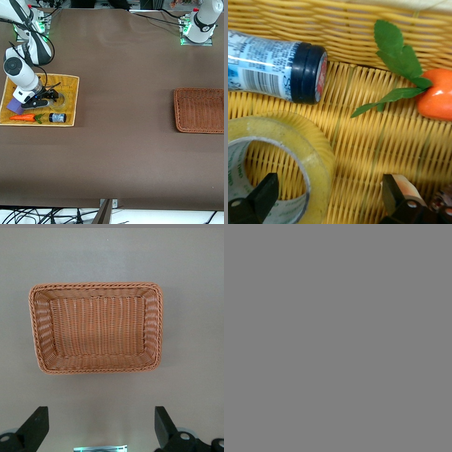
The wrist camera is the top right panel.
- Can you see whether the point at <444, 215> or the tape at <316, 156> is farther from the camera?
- My answer is the tape at <316, 156>.
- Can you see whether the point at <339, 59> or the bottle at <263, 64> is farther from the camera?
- My answer is the point at <339, 59>.
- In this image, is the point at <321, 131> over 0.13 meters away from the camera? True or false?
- True
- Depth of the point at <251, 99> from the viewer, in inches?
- It's 7.2 inches away.
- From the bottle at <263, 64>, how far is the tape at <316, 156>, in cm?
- It comes to 7.6 centimeters.
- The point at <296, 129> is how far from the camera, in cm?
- I'd estimate 13.9 centimeters.
